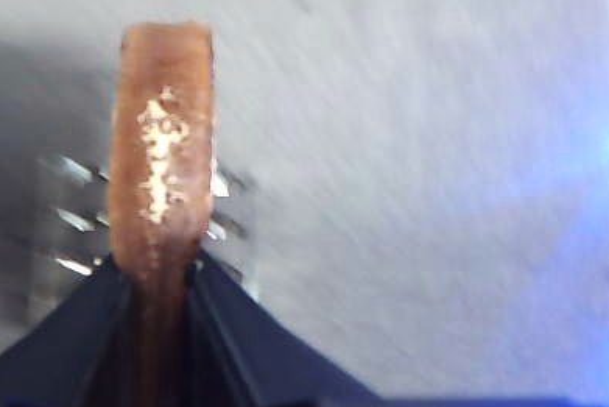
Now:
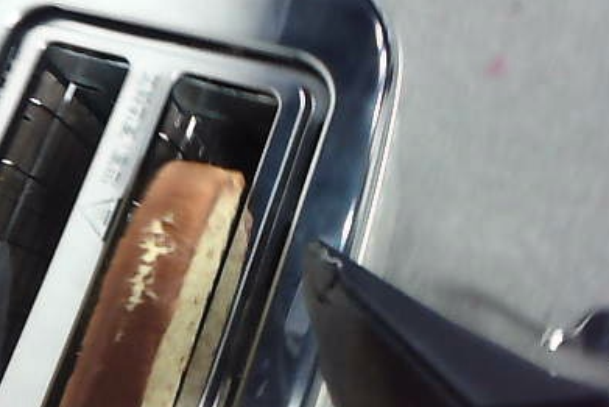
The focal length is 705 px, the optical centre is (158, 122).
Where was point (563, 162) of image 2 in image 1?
out of view
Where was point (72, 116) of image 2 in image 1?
out of view
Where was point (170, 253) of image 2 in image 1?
moved
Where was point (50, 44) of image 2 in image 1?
out of view
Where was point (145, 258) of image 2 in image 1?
moved
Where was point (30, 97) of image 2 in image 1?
out of view
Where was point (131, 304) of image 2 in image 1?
moved
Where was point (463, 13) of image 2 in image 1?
out of view
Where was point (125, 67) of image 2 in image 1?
out of view
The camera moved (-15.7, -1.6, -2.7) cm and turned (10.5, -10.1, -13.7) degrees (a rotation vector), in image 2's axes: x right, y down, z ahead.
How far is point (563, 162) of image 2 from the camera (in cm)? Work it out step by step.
In image 1: out of view, so can't triangulate
Estimated depth ≈ 35.7 cm
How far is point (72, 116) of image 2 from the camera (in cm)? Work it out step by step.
In image 1: out of view, so can't triangulate
Estimated depth ≈ 28.1 cm
